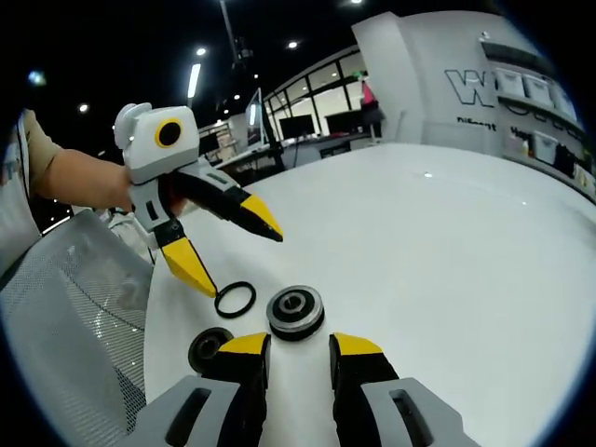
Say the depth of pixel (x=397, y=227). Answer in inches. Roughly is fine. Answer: It's 9 inches away.
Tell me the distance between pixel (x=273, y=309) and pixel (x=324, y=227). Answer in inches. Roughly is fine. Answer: 6 inches
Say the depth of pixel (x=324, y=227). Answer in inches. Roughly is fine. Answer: 10 inches, roughly.
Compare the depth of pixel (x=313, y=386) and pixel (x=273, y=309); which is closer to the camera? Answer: That's pixel (x=313, y=386).
